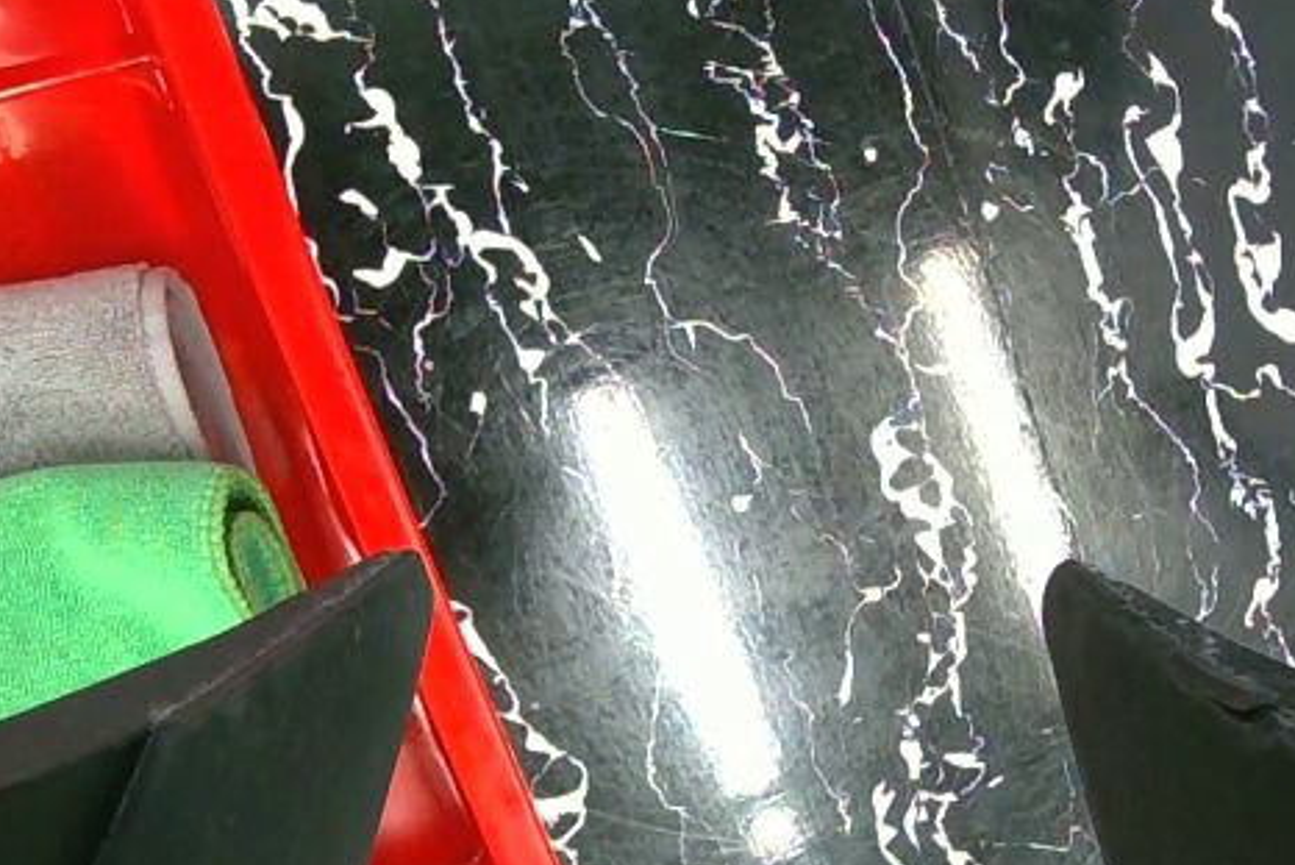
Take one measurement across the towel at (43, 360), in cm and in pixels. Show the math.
Real span ≈ 4.5 cm
Endpoints: (38, 285), (52, 466)
Span in the image = √((52 − 38)² + (466 − 285)²) = 182 px
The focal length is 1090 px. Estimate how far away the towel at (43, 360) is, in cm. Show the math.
Depth = focal length × real span / span in the image = 1090 × 4.5 / 182 = 27.0 cm
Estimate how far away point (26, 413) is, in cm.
26.4
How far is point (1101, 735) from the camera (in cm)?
12.6
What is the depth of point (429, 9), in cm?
32.3
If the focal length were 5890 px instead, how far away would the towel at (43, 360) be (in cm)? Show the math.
Depth = focal length × real span / span in the image = 5890 × 4.5 / 182 = 145.6 cm
